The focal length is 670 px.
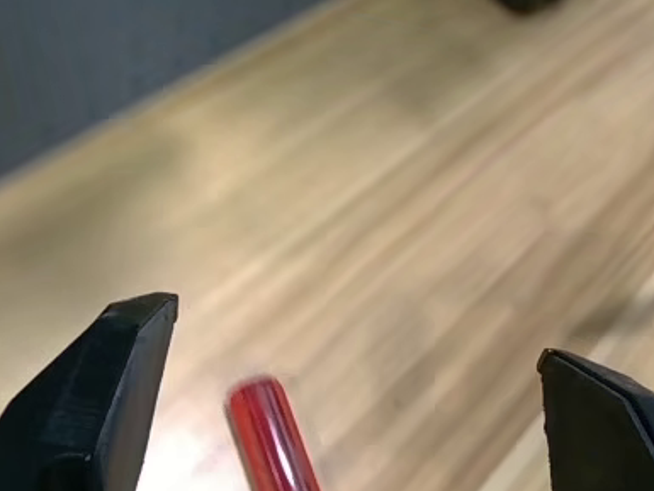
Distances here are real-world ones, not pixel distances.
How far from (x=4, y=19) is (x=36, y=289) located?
116 mm

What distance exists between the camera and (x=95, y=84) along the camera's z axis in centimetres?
27.0

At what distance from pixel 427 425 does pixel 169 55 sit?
0.634ft

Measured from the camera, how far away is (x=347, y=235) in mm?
332

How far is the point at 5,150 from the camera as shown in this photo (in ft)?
0.827

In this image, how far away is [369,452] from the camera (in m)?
0.272

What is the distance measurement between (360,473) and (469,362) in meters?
0.075

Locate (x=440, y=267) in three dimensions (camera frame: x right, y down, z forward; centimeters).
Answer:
(5.5, 1.1, 33.3)

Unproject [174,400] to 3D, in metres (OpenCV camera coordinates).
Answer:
(-0.064, 0.064, 0.271)

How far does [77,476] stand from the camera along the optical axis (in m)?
0.076

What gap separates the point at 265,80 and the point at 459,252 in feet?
0.455

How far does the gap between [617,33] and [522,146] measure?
14.9 centimetres

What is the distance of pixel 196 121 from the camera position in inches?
13.58

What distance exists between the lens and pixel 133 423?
9.5 cm

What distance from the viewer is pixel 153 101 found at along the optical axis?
315 millimetres

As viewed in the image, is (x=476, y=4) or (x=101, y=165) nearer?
(x=101, y=165)

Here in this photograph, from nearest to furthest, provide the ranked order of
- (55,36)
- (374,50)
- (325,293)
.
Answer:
1. (55,36)
2. (325,293)
3. (374,50)

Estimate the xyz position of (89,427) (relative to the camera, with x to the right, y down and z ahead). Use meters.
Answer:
(-0.029, 0.022, 0.079)

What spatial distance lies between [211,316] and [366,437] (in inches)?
3.37

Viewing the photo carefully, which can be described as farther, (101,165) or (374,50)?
(374,50)

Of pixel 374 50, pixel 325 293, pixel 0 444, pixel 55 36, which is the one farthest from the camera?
pixel 374 50

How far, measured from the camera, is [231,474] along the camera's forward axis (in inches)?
10.18

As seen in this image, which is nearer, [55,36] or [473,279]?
[55,36]
